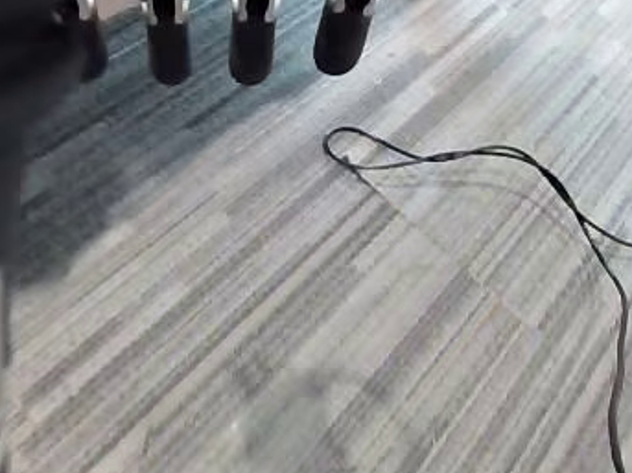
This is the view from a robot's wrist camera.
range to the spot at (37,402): 55.7 centimeters
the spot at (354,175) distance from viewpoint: 78.0 centimeters
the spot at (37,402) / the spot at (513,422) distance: 51.2 centimeters
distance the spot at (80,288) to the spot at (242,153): 26.9 centimeters
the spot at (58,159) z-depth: 67.4 centimeters
